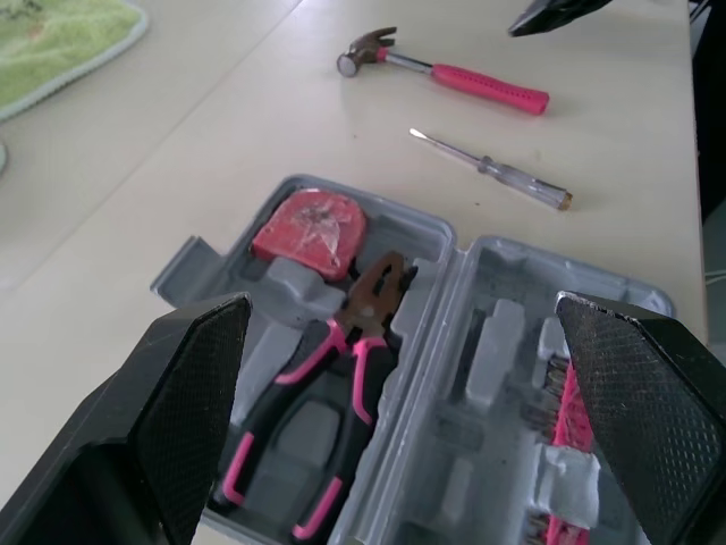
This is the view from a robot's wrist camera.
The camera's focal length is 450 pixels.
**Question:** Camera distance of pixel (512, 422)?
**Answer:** The range from the camera to pixel (512, 422) is 22.3 cm.

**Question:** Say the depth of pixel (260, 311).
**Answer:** The range from the camera to pixel (260, 311) is 25.0 cm.

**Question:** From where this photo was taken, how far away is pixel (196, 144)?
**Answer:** The picture puts pixel (196, 144) at a depth of 33.8 cm.

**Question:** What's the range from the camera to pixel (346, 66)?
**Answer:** The range from the camera to pixel (346, 66) is 39.0 cm.

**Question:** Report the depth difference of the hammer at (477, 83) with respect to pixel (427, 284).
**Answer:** Along the optical axis, the hammer at (477, 83) is offset behind pixel (427, 284) by 12.1 cm.

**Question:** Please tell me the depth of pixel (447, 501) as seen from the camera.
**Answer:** The camera is separated from pixel (447, 501) by 20.0 cm.

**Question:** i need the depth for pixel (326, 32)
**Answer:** Pixel (326, 32) lies at roughly 43.2 cm from the camera.

